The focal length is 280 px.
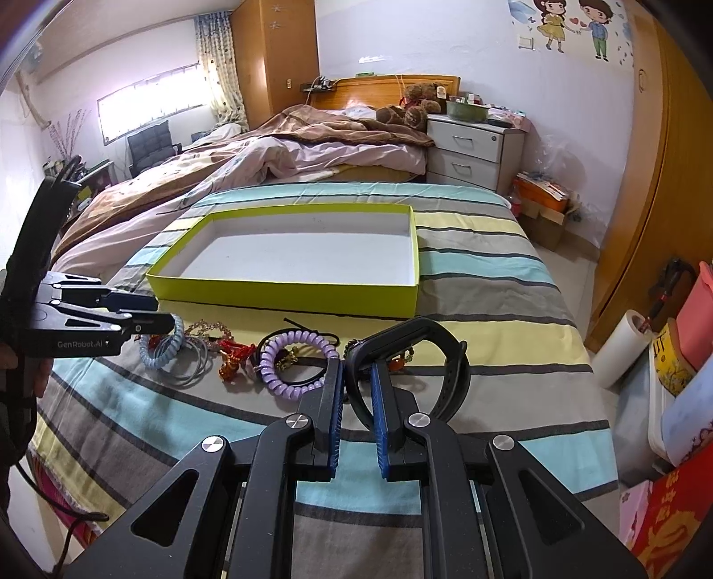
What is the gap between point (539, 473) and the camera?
0.05 m

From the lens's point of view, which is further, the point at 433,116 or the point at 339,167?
the point at 433,116

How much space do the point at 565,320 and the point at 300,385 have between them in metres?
0.24

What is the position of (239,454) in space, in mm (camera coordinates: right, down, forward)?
(-33, 45, 64)

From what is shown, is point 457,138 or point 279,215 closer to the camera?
point 279,215

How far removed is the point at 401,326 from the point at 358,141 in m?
1.17

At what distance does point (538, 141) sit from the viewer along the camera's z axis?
3.462 feet

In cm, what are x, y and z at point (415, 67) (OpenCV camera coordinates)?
(42.5, -161.1, 136.0)

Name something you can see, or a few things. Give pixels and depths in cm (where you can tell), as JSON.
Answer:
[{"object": "paper roll", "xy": [624, 352]}, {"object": "black wristband", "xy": [450, 356], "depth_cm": 12.8}, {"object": "striped sheet", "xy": [490, 285], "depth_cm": 23.9}, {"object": "purple coil", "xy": [294, 363], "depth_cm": 19.2}, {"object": "white nightstand", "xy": [473, 152], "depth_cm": 103.4}]

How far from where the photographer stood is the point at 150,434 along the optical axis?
141mm

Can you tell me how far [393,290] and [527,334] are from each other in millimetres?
120

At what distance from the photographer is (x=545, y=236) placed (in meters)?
1.17

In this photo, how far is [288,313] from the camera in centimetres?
23.1

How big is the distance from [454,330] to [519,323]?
0.203 ft

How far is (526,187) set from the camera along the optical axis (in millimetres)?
1108

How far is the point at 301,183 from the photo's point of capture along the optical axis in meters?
0.47

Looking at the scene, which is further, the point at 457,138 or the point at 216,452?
the point at 457,138

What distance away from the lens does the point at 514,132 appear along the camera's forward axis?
0.97m
